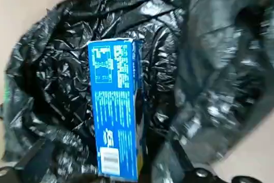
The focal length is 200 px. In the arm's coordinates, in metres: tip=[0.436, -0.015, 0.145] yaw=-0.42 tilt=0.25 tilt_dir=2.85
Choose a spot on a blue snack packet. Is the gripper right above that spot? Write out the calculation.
Blue snack packet: pixel (114, 104)
Spot straight below the gripper: (133, 108)
Offset right in the picture ≈ -0.023 m
Offset up in the picture ≈ 0.002 m
Picture right, in the arm's axes = (cos(yaw), sin(yaw)) = (cos(-0.42), sin(-0.42)) = (0.913, -0.408)
Picture up, in the arm's axes = (-sin(yaw), cos(yaw)) = (0.408, 0.913)
Move = offset right × picture right + offset up × picture up = -0.023 × (0.913, -0.408) + 0.002 × (0.408, 0.913) = (-0.020, 0.011) m
New position = tip + move = (0.436, -0.015) + (-0.020, 0.011) = (0.416, -0.004) m
Length of the move = √((-0.020)² + 0.011²) = 0.023 m
Lined up (within 0.02 m)? 0.023 ≥ 0.02, so no
